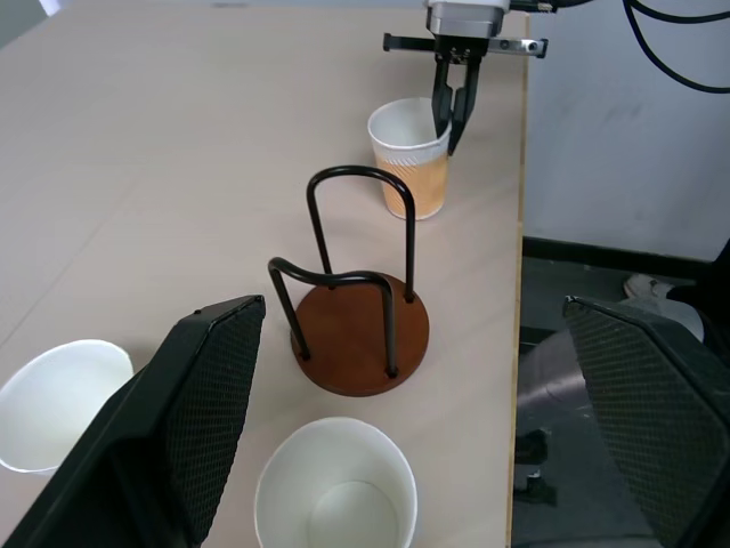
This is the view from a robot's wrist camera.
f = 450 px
### The spot at pixel (428, 309) further away than the spot at pixel (193, 394)? (yes/no)
Yes

### Tell me whether the spot at pixel (350, 319) is closer to the camera than the spot at pixel (548, 353). (yes/no)
Yes

### camera to the spot at pixel (235, 337) distance pls
3.3 inches

### does the spot at pixel (30, 316) sit further than 9 inches away from the lens
(yes/no)
Yes

### camera to the spot at pixel (72, 359) distance pls
10.3 inches

### I need the actual distance from the spot at pixel (428, 309) to the spot at pixel (193, 394), not the on-screen one.
11.5 inches

